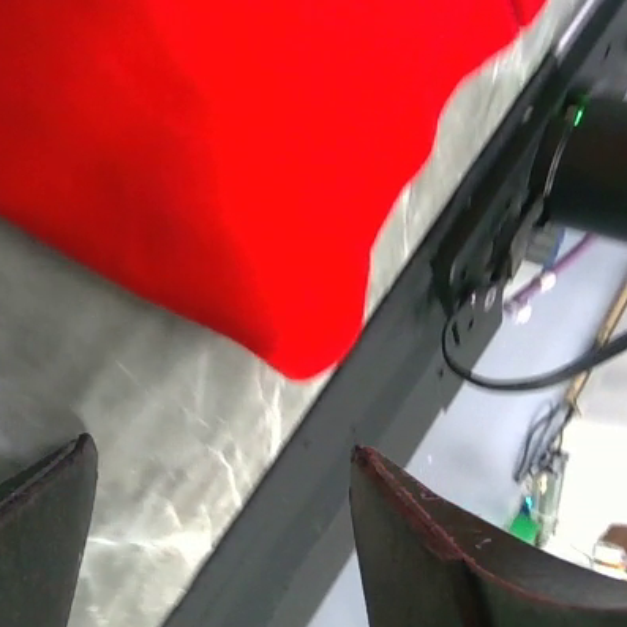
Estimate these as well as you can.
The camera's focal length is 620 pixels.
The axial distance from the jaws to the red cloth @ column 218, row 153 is 48 mm.
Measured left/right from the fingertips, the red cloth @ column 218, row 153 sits 1 mm left.
